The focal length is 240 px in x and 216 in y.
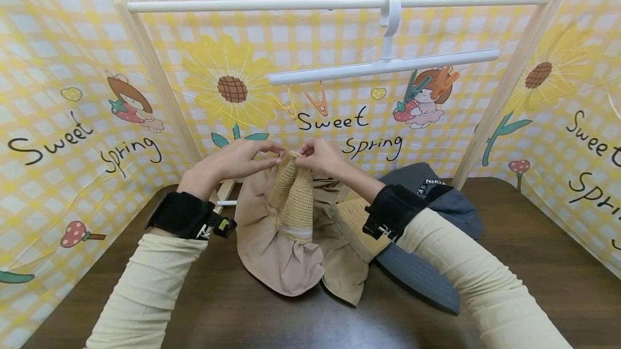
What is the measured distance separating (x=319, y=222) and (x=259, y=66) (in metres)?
0.360

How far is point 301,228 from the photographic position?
400mm

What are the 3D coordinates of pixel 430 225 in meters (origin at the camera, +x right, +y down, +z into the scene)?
(0.129, 0.066, 0.276)

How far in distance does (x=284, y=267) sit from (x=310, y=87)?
37.3 cm

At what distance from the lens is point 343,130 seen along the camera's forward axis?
21.77 inches

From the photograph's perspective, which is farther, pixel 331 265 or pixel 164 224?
pixel 331 265

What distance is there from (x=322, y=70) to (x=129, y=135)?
509 mm

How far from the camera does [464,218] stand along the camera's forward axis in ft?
1.632

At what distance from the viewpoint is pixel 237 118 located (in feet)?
1.651

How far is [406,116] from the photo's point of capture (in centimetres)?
55.8

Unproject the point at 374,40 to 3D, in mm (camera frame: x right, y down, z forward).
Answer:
(98, -266, 423)

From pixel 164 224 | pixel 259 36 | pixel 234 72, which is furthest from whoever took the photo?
pixel 234 72

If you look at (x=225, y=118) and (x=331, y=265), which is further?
(x=225, y=118)

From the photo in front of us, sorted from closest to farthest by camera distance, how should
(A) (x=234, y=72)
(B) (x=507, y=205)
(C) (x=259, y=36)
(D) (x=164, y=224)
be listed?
(D) (x=164, y=224), (C) (x=259, y=36), (A) (x=234, y=72), (B) (x=507, y=205)

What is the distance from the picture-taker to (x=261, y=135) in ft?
1.785

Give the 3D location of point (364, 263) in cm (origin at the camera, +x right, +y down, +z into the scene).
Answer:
(8.3, 18.5, 44.3)

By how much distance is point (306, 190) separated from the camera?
39.9 cm

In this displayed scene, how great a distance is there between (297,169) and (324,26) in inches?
10.54

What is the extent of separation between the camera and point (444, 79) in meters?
0.409

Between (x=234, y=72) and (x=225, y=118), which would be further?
(x=225, y=118)

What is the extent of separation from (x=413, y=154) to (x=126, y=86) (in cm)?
66.5

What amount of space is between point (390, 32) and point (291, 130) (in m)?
0.282

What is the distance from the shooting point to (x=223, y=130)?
1.739 ft
